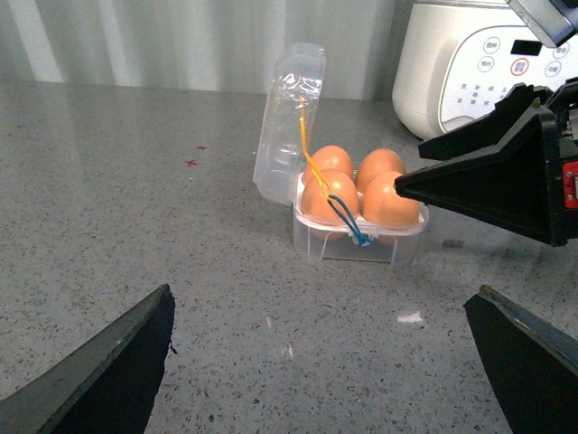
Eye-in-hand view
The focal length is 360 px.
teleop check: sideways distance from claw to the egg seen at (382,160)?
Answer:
0.068 meters to the right or so.
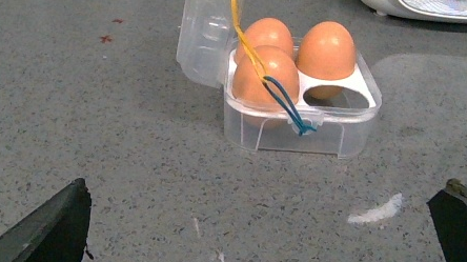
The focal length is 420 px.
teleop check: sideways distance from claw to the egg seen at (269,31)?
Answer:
0.024 meters to the right or so.
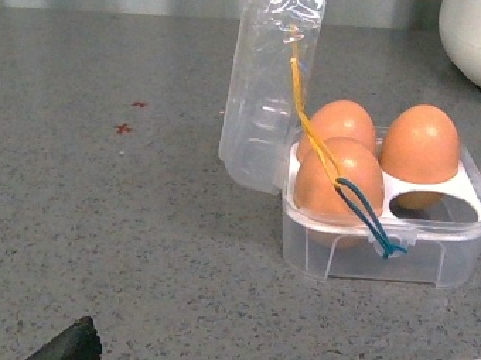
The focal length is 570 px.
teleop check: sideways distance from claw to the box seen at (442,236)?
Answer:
0.064 meters to the right or so.
